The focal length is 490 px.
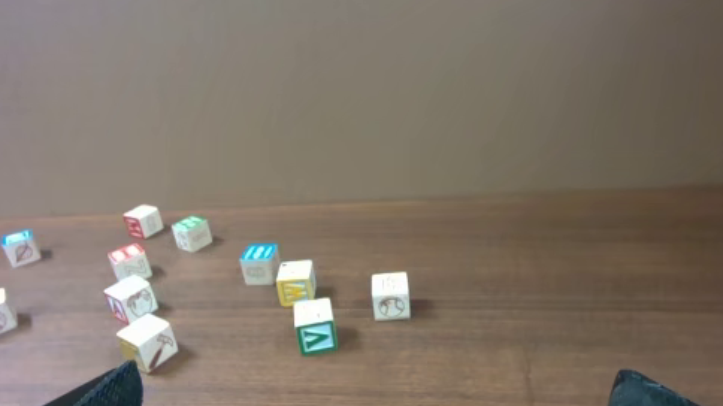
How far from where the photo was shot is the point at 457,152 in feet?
1.956

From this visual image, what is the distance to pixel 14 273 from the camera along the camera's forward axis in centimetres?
55.2

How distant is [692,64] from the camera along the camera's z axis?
52.3 centimetres

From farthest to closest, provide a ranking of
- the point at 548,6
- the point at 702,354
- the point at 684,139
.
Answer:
the point at 684,139, the point at 548,6, the point at 702,354

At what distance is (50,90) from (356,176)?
1.321 ft

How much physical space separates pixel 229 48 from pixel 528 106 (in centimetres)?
35.6

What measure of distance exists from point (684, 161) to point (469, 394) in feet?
1.438

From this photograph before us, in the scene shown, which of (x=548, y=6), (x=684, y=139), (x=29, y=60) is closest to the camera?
(x=548, y=6)

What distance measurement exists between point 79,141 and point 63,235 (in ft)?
0.411

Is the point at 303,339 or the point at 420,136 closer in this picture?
the point at 303,339

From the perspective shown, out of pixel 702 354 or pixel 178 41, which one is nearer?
pixel 702 354

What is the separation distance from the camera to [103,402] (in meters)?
0.083

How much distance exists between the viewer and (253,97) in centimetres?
59.7

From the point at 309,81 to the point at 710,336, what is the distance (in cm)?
46.4

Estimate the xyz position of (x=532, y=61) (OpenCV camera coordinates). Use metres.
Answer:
(0.193, -0.158, 0.542)

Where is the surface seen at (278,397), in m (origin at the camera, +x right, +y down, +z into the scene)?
(-0.058, 0.137, 0.338)

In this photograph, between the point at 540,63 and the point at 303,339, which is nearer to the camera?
the point at 303,339

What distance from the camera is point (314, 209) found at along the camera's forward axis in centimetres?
62.3

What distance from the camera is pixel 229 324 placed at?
0.422 m

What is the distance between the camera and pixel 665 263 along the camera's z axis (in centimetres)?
43.2

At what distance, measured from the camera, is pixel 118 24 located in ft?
1.897

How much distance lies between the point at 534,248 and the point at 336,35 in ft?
1.046

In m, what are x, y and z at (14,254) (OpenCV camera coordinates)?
(-0.400, 0.060, 0.564)
